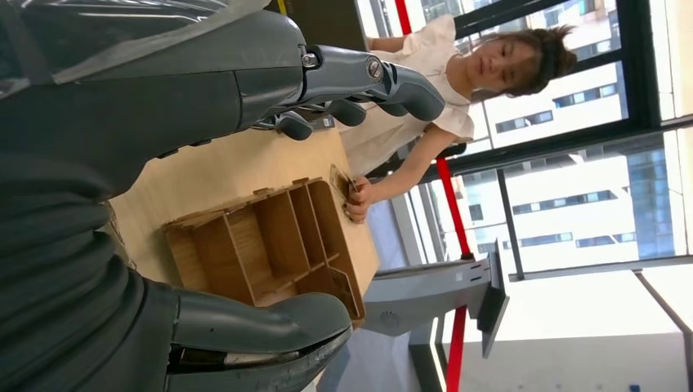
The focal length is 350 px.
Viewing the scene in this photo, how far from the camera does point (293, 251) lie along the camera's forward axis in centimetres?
36.2

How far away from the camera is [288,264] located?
36.8 cm

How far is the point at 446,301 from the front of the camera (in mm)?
1165
